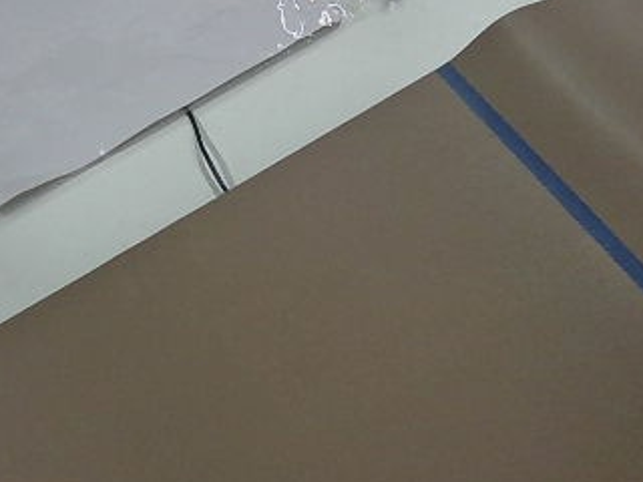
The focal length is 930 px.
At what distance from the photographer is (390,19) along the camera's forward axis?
0.75 metres

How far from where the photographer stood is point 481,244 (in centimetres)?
51.9

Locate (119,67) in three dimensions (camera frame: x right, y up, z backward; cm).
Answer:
(-16.7, 14.4, -76.5)

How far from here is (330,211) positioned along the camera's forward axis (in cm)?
54.7

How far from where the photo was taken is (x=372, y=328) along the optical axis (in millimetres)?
506

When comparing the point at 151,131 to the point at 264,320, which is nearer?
the point at 264,320

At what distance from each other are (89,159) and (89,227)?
0.06 m

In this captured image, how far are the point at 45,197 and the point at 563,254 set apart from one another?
403 millimetres

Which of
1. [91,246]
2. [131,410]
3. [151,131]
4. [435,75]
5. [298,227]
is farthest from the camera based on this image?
[151,131]

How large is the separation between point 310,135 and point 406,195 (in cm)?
18.0

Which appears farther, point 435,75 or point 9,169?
point 9,169

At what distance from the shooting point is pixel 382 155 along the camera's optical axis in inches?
22.01

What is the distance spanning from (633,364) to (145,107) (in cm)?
43.3

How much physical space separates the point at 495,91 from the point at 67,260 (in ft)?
1.08

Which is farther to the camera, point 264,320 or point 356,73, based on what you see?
point 356,73

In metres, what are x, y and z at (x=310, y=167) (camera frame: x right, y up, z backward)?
(-0.007, 0.045, -0.565)

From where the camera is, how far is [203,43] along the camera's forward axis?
763 millimetres

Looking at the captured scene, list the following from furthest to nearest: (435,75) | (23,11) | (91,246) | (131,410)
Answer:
(23,11) > (91,246) > (435,75) > (131,410)

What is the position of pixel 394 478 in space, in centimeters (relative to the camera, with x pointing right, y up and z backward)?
(3.6, -11.7, -46.5)

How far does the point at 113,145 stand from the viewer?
2.379 ft

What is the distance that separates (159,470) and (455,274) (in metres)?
0.19

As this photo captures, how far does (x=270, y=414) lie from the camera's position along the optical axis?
49.2 cm

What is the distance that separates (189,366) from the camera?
514mm
